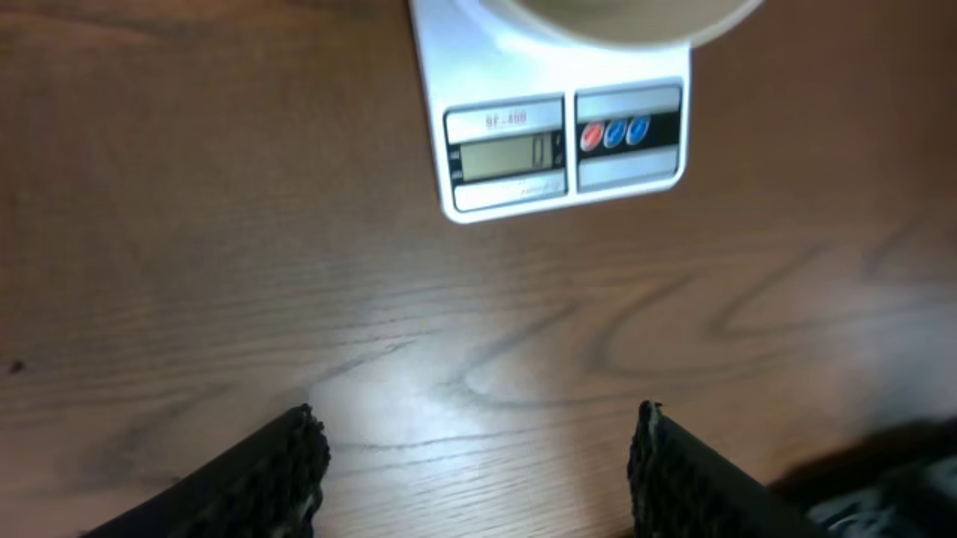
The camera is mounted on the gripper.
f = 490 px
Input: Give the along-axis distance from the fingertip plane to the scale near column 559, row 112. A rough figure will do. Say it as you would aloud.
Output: Twenty-one centimetres
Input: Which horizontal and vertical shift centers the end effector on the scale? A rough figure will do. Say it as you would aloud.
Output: Four centimetres to the right; three centimetres up
